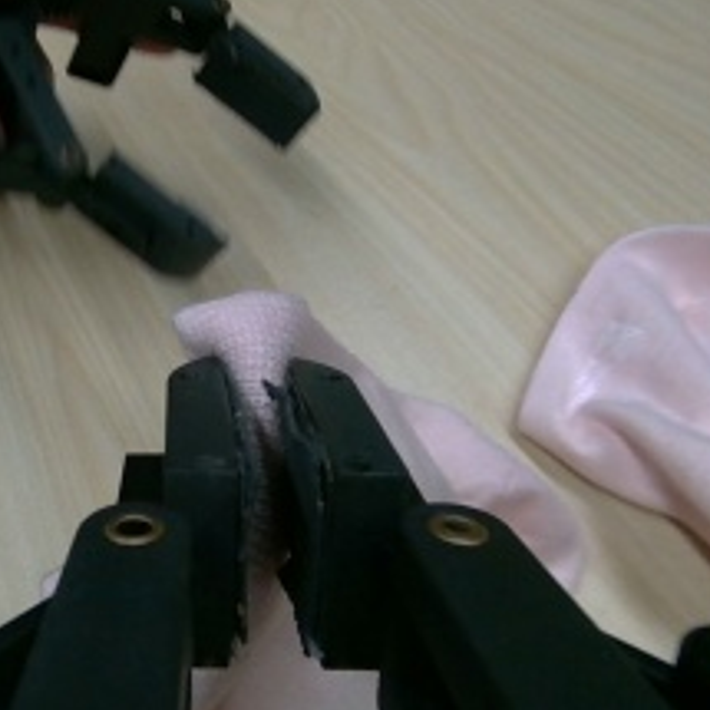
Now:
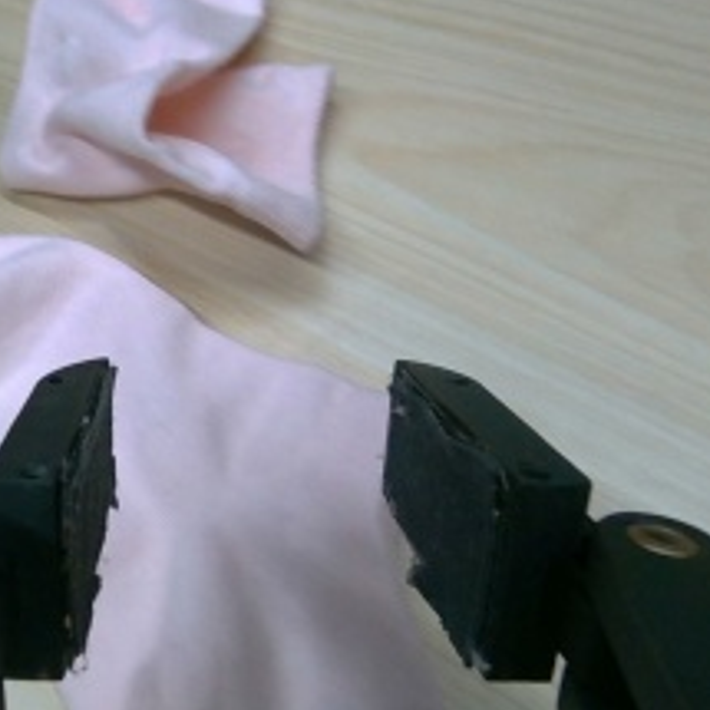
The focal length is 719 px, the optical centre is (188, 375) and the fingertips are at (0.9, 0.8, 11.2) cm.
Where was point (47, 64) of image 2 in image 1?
[589, 328]
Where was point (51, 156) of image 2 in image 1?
[585, 438]
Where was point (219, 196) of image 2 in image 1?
out of view
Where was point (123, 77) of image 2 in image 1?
[701, 418]
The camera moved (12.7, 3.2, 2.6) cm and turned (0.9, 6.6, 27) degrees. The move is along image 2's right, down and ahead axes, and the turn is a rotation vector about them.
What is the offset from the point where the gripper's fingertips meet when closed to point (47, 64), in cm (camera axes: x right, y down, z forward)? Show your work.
Match in image 1: (589, 328)
Lens distortion: small
Without the rotation = (589, 328) rotated by (-0.9, -6.6, -27) degrees = (431, 192)
Shift in x = 431 - 47 = 384 px
Pixels from centre = 431 - 188 = 243 px
Depth = (focal length * move right - pixels from centre * move ahead) / shift = (719 * 12.7 - 243 * 2.6) / 384 = (9131.3 - 631.8) / 384 = 8499.5 / 384 = 22.1 cm
Right of the camera = (x - centre x) * depth / focal length = (47 - 188) * 22.1 / 719 = -4.3 cm
Down from the camera = (y - centre y) * depth / focal length = (64 - 375) * 22.1 / 719 = -9.6 cm
Offset = (right, down, depth) - fingertips = (-4.3, -9.6, 22.1) - (0.9, 0.8, 11.2) = (-5.2, -10.4, 10.9) cm
Is that point where the fingertips would close? no
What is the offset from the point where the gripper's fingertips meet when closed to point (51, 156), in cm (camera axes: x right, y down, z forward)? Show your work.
Match in image 1: (585, 438)
Lens distortion: small
Without the rotation = (585, 438) rotated by (-0.9, -6.6, -27) degrees = (474, 287)
Shift in x = 474 - 51 = 423 px
Pixels from centre = 474 - 188 = 286 px
Depth = (focal length * move right - pixels from centre * move ahead) / shift = (719 * 12.7 - 286 * 2.6) / 423 = (9131.3 - 743.6) / 423 = 8387.7 / 423 = 19.8 cm
Right of the camera = (x - centre x) * depth / focal length = (51 - 188) * 19.8 / 719 = -3.8 cm
Down from the camera = (y - centre y) * depth / focal length = (156 - 375) * 19.8 / 719 = -6.0 cm
Offset = (right, down, depth) - fingertips = (-3.8, -6.0, 19.8) - (0.9, 0.8, 11.2) = (-4.7, -6.8, 8.6) cm
Is that point where the fingertips would close? no
